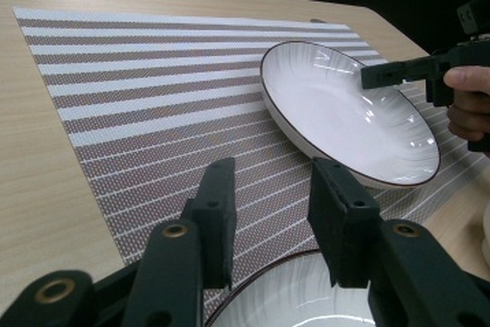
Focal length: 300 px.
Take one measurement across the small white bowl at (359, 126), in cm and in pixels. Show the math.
Real size ≈ 17.2 cm
Edge pixels: (262, 72), (438, 162)
Size in pixels = √((438 − 262)² + (162 − 72)²) = 198 px
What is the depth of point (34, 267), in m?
0.133
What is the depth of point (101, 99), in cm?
20.7
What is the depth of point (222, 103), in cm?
25.1
